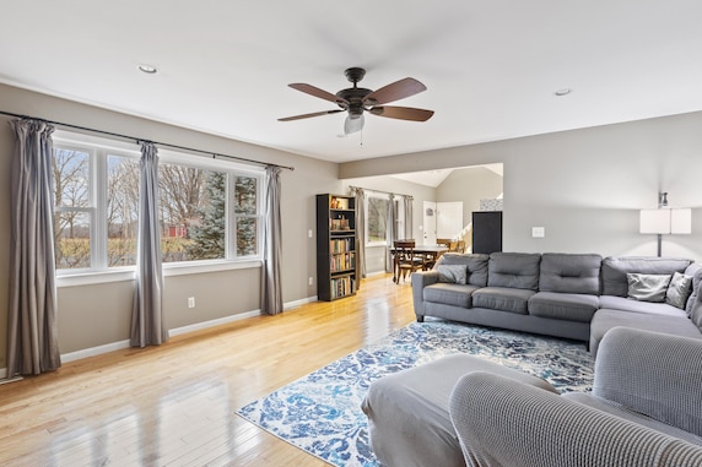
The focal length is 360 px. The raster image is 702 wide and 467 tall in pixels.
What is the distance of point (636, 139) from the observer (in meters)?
4.32

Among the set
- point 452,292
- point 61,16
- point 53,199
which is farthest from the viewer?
point 452,292

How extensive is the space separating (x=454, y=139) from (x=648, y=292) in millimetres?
2758

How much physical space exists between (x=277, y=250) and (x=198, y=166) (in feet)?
5.20

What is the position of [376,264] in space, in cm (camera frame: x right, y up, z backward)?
(63, -79, -926)

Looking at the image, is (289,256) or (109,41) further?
(289,256)

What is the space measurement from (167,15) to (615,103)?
4.04 metres

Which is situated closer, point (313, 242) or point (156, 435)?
point (156, 435)

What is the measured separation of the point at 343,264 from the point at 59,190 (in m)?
4.12

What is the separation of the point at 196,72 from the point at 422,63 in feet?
5.72

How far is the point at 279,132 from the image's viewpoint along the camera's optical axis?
14.7 feet

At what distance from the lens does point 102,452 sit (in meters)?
1.95

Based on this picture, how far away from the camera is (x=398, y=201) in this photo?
32.2 ft

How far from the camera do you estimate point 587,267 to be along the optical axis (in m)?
4.16

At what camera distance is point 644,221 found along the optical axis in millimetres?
3971

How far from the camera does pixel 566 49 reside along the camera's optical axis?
2527 millimetres

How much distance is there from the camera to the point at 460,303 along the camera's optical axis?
436 centimetres

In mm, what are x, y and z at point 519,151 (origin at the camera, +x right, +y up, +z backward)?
(2288, 1120, -4980)

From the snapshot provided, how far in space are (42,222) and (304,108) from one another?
8.50 feet

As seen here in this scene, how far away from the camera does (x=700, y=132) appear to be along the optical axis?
4.01m

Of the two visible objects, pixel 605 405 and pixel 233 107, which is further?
pixel 233 107

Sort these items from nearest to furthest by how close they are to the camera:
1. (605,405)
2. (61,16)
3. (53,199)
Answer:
1. (605,405)
2. (61,16)
3. (53,199)

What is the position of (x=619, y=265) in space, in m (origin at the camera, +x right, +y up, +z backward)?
(2.92, -0.35, -4.03)
